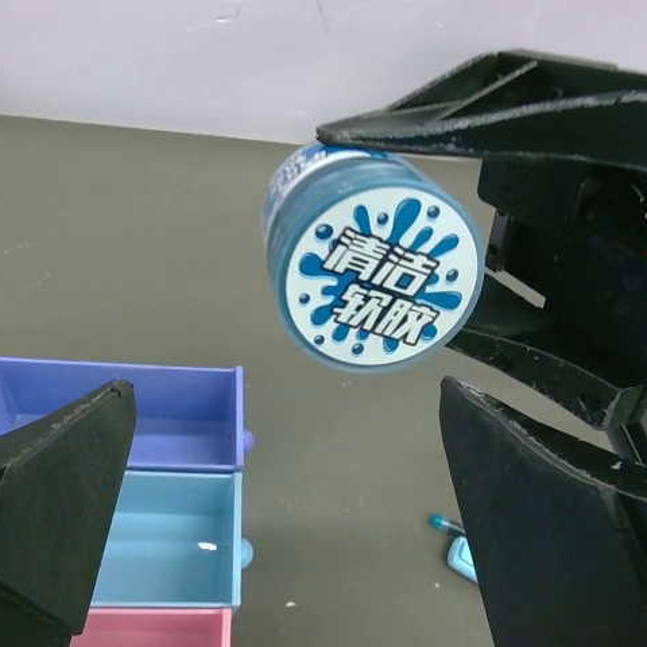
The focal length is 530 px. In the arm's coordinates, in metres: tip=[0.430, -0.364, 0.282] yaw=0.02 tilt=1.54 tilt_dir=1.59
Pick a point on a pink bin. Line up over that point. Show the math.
Pink bin: pixel (113, 627)
Going straight down, the gripper lands at: (245, 590)
Error right in the image ≈ -0.080 m
Error up in the image ≈ -0.027 m
Image right, in the arm's axes = (cos(yaw), sin(yaw)) = (cos(0.02), sin(0.02)) = (1.000, 0.020)
Image up, in the arm's axes = (-sin(yaw), cos(yaw)) = (-0.020, 1.000)
Move = error right × image right + error up × image up = -0.080 × (1.000, 0.020) + (-0.027) × (-0.020, 1.000) = (-0.079, -0.029) m
Goal = tip + move = (0.430, -0.364) + (-0.079, -0.029) = (0.351, -0.393) m
Distance to move = √((-0.079)² + (-0.029)²) = 0.084 m
Lined up before moving (within 0.02 m)? 0.084 ≥ 0.02, so no
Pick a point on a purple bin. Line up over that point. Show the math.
Purple bin: pixel (188, 407)
Going straight down, the gripper lands at: (245, 590)
Error right in the image ≈ -0.052 m
Error up in the image ≈ 0.120 m
Image right, in the arm's axes = (cos(yaw), sin(yaw)) = (cos(0.02), sin(0.02)) = (1.000, 0.020)
Image up, in the arm's axes = (-sin(yaw), cos(yaw)) = (-0.020, 1.000)
Move = error right × image right + error up × image up = -0.052 × (1.000, 0.020) + 0.120 × (-0.020, 1.000) = (-0.054, 0.119) m
Goal = tip + move = (0.430, -0.364) + (-0.054, 0.119) = (0.376, -0.245) m
Distance to move = √((-0.054)² + 0.119²) = 0.131 m
Lined up before moving (within 0.02 m)? 0.131 ≥ 0.02, so no
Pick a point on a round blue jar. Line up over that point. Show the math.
Round blue jar: pixel (376, 255)
Going straight down, the gripper lands at: (245, 590)
Error right in the image ≈ 0.025 m
Error up in the image ≈ 0.034 m
Image right, in the arm's axes = (cos(yaw), sin(yaw)) = (cos(0.02), sin(0.02)) = (1.000, 0.020)
Image up, in the arm's axes = (-sin(yaw), cos(yaw)) = (-0.020, 1.000)
Move = error right × image right + error up × image up = 0.025 × (1.000, 0.020) + 0.034 × (-0.020, 1.000) = (0.024, 0.035) m
Goal = tip + move = (0.430, -0.364) + (0.024, 0.035) = (0.454, -0.329) m
Distance to move = √(0.024² + 0.035²) = 0.042 m
Lined up before moving (within 0.02 m)? 0.042 ≥ 0.02, so no
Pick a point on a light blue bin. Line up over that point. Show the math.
Light blue bin: pixel (173, 545)
Going straight down, the gripper lands at: (245, 590)
Error right in the image ≈ -0.051 m
Error up in the image ≈ 0.026 m
Image right, in the arm's axes = (cos(yaw), sin(yaw)) = (cos(0.02), sin(0.02)) = (1.000, 0.020)
Image up, in the arm's axes = (-sin(yaw), cos(yaw)) = (-0.020, 1.000)
Move = error right × image right + error up × image up = -0.051 × (1.000, 0.020) + 0.026 × (-0.020, 1.000) = (-0.052, 0.025) m
Goal = tip + move = (0.430, -0.364) + (-0.052, 0.025) = (0.378, -0.339) m
Distance to move = √((-0.052)² + 0.025²) = 0.058 m
Lined up before moving (within 0.02 m)? 0.058 ≥ 0.02, so no
